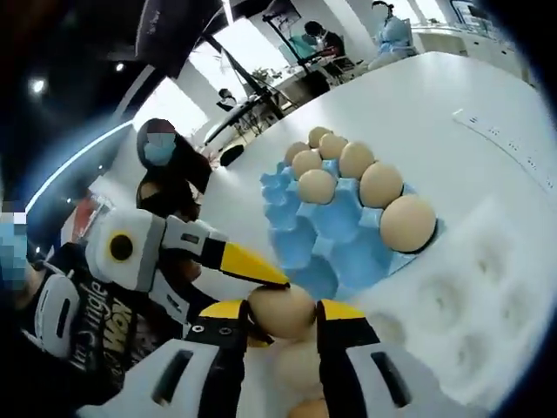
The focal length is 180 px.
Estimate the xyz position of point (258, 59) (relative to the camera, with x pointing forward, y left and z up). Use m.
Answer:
(2.939, 0.500, 3.449)

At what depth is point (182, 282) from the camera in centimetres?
14.5

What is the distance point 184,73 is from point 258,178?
4.781m

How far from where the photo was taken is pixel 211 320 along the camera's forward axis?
7.2cm

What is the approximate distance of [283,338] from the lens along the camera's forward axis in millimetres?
101

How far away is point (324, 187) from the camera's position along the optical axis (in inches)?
6.97

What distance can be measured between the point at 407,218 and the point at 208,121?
4.787 m

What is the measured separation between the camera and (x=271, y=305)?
0.339ft

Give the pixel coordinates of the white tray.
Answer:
(487,287)

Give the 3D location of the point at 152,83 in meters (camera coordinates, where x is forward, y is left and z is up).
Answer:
(2.774, 3.197, 3.291)

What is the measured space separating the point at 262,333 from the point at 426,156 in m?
0.257

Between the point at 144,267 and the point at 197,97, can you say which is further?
the point at 197,97

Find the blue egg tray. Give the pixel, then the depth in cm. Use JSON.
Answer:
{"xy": [335, 239], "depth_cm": 14.9}

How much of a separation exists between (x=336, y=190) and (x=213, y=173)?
58.2cm

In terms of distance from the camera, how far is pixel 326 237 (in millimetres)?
156

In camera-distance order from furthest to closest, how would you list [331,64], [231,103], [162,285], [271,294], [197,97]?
1. [197,97]
2. [231,103]
3. [331,64]
4. [162,285]
5. [271,294]

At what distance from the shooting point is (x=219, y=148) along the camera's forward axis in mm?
4324

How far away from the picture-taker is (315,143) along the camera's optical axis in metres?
0.249

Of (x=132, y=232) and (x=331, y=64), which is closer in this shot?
(x=132, y=232)
